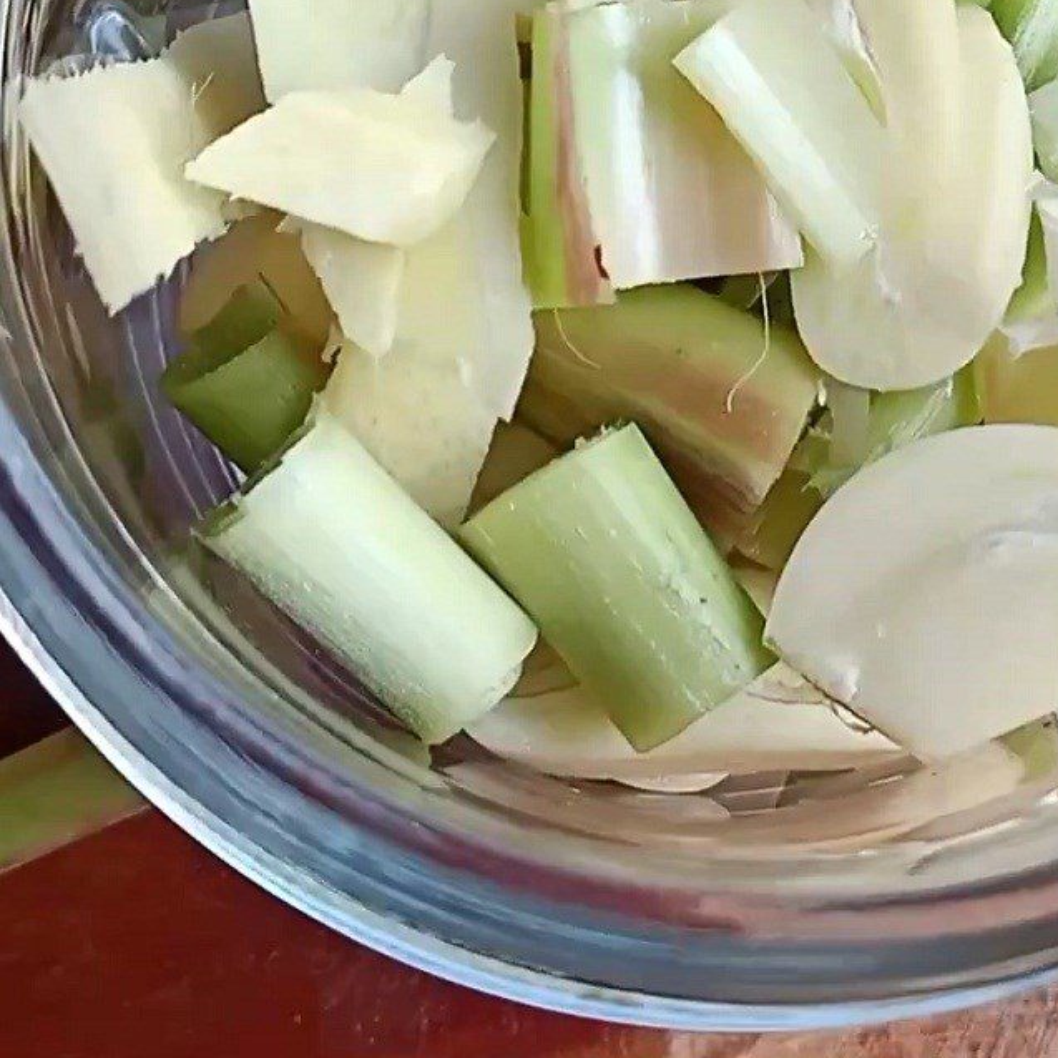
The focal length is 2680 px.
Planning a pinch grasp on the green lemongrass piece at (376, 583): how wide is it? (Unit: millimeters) My estimate is 10 mm.
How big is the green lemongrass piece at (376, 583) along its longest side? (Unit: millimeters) I'd say 19 mm.
